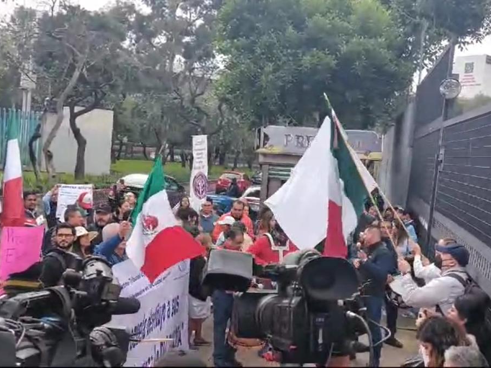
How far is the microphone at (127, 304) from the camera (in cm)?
463.7
